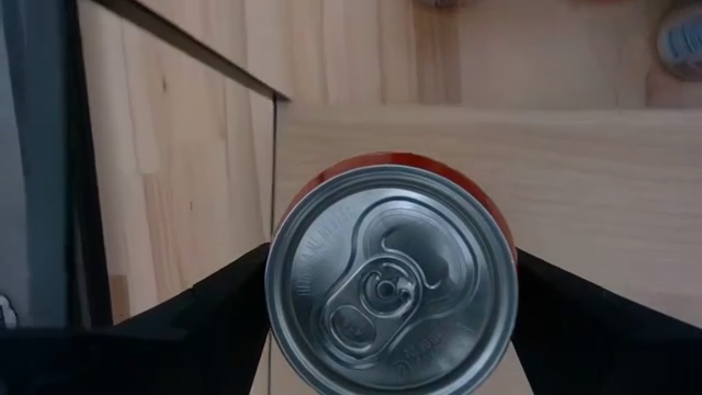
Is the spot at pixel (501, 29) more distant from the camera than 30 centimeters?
no
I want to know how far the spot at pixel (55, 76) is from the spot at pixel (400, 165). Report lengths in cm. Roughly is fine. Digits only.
29
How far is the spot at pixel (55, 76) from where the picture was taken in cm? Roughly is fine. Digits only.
25
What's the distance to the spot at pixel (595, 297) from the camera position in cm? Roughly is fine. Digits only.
7
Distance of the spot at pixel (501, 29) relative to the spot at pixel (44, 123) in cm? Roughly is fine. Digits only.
32
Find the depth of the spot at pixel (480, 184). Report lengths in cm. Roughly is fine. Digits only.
19
